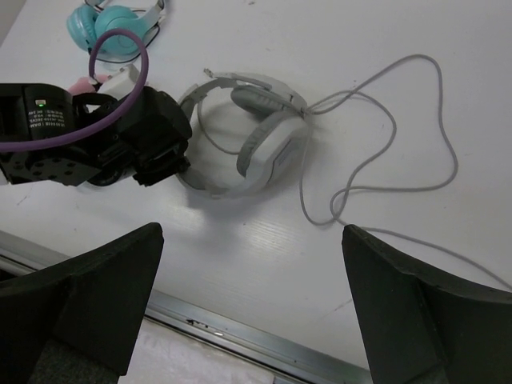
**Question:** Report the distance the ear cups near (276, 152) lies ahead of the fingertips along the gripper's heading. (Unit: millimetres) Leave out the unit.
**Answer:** 221

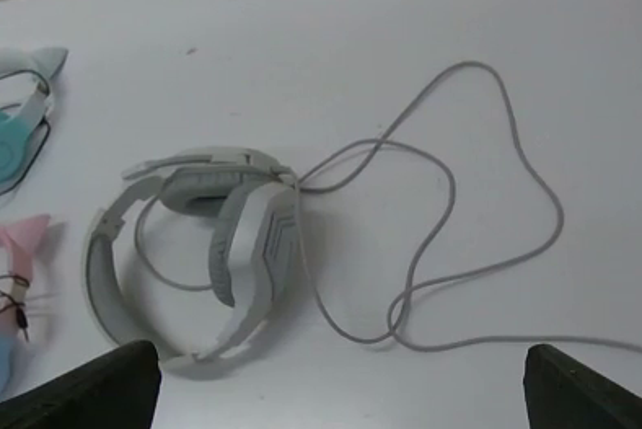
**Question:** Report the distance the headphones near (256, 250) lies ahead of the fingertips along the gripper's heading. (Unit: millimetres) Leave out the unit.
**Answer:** 275

